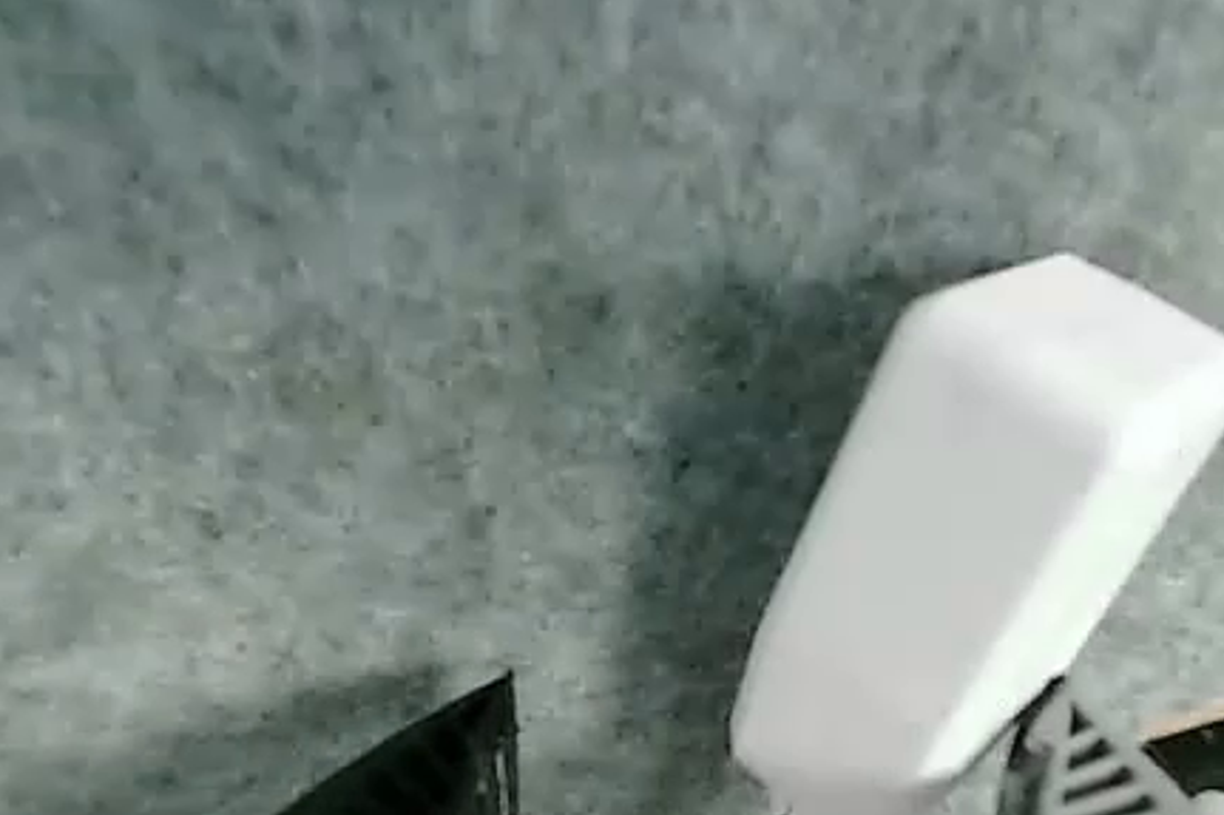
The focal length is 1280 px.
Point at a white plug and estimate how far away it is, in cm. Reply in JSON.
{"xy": [1046, 404], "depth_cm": 8.6}
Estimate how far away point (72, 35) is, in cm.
9.6
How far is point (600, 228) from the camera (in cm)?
10.8
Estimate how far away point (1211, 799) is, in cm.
14.8
